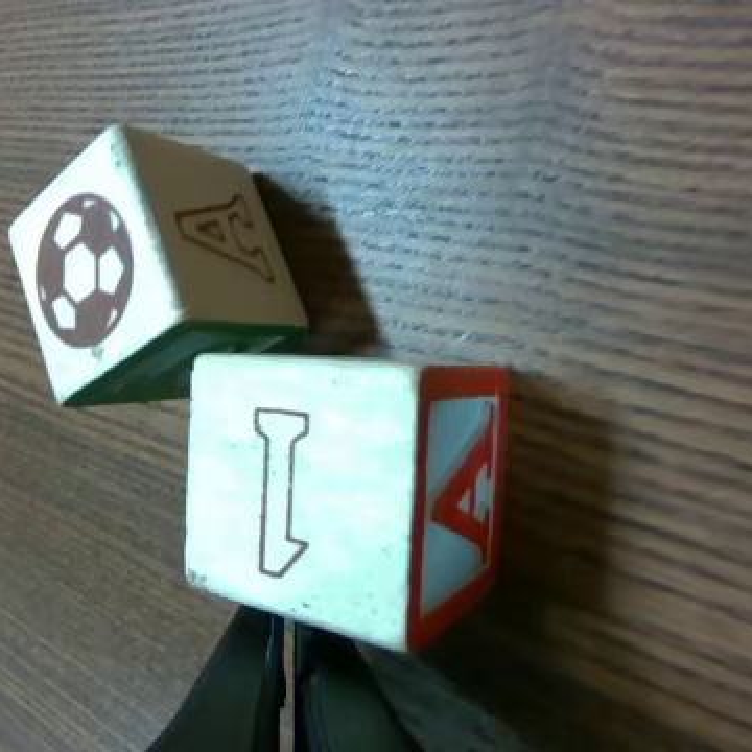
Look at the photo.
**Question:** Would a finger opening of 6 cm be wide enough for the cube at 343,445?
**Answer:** yes

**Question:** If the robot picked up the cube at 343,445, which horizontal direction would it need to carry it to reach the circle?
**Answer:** left

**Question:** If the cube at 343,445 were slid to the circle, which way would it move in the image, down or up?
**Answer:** up

